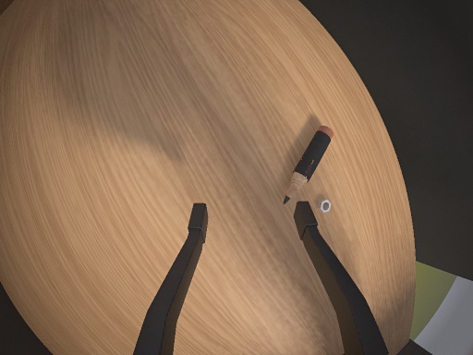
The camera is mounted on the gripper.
In the direction the gripper is pointing, how far off is the marker @ (309, 160), in meters?
The marker @ (309, 160): 0.055 m.
Which way, and how far, should the hand shift sideways to be centered on the marker @ (309, 160), in meters?
Maybe 0.059 m to the right.
Teleop here — fingers closer to point (153, 73) or the nut @ (326, 205)?
The nearer one: the nut @ (326, 205).
